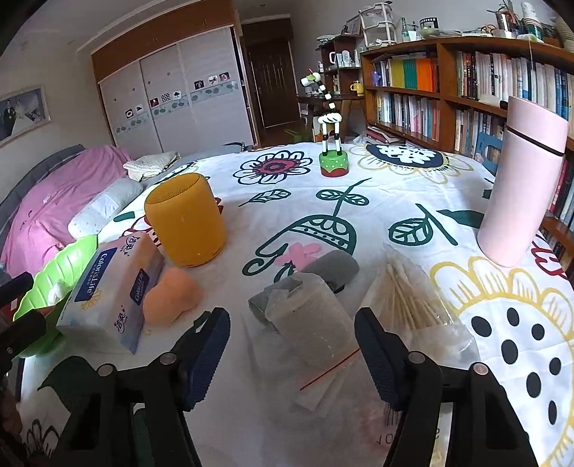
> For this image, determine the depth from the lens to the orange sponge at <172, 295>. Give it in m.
0.168
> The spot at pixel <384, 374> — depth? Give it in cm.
6.8
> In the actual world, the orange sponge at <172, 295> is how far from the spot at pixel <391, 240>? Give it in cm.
20.5
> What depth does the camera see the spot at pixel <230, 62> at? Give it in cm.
264.8
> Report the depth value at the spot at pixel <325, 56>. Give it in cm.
190.7
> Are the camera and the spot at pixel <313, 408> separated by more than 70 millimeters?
Yes
